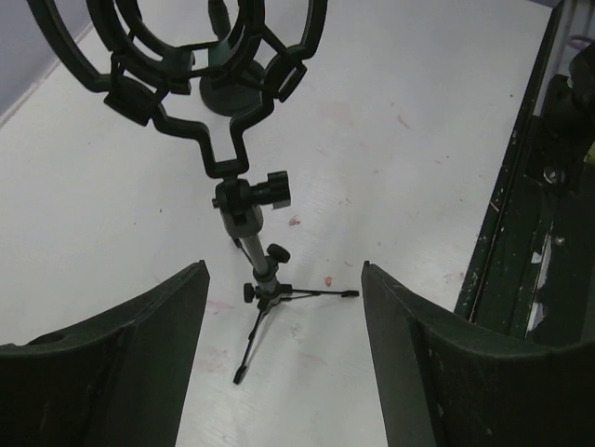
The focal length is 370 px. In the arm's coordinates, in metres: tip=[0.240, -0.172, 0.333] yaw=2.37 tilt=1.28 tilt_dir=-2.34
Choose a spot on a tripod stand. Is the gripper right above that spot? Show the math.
Tripod stand: pixel (238, 200)
Spot straight below the gripper: (300, 347)
Offset right in the image: about -0.024 m
Offset up in the image: about 0.039 m
Image right, in the arm's axes = (cos(yaw), sin(yaw)) = (cos(2.37), sin(2.37)) = (-0.717, 0.697)
Image up, in the arm's axes = (-sin(yaw), cos(yaw)) = (-0.697, -0.717)
Move = offset right * image right + offset up * image up = -0.024 * (-0.717, 0.697) + 0.039 * (-0.697, -0.717) = (-0.010, -0.045) m
Target = tip + move = (0.240, -0.172) + (-0.010, -0.045) = (0.230, -0.217) m
Distance to move = sqrt((-0.010)^2 + (-0.045)^2) = 0.046 m
Lined up (within 0.02 m)? 0.046 >= 0.02, so no
